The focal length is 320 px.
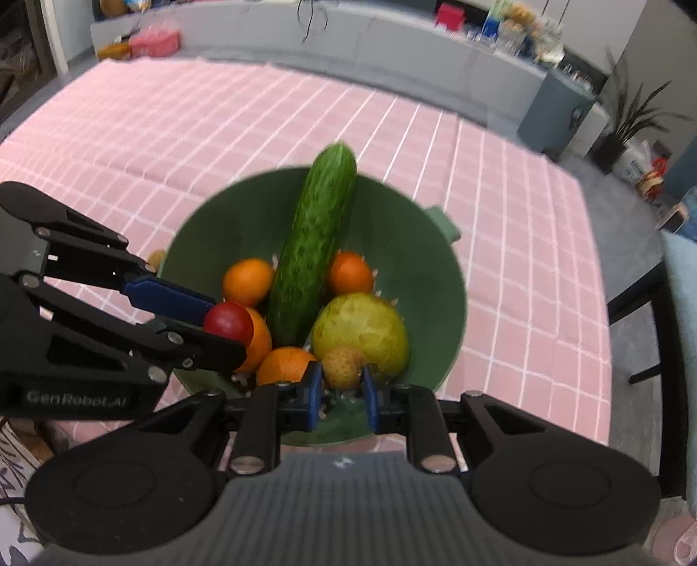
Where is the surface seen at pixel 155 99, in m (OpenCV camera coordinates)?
(-0.320, -0.329, 0.408)

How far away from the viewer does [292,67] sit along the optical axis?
1298 mm

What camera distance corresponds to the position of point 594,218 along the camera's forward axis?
1069mm

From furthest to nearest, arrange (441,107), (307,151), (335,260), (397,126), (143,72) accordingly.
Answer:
(441,107)
(143,72)
(397,126)
(307,151)
(335,260)

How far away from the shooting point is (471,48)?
42.56 inches

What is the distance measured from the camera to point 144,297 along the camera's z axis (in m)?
0.138

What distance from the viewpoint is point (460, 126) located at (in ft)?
1.448

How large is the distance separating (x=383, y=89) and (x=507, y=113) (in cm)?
62.7

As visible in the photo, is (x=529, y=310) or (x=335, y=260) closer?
(x=335, y=260)

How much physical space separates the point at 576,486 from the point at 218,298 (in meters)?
0.250

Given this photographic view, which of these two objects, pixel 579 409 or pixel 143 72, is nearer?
pixel 579 409

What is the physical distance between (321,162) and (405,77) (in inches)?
59.69

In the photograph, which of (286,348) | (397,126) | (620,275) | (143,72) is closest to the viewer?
(286,348)

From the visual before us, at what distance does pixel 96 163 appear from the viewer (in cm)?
32.3

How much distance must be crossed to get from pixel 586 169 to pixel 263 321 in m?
1.775

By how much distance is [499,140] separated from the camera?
44.2 cm

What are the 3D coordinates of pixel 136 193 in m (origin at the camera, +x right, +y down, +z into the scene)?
(-0.239, -0.114, 0.304)

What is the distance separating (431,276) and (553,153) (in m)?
1.437

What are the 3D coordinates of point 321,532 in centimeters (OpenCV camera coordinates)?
(-0.3, 3.4, 3.8)

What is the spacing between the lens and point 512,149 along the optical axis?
436 mm

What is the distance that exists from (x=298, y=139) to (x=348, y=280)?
9.21 inches

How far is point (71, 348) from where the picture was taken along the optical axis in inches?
2.76

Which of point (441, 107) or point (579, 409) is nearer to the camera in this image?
point (579, 409)
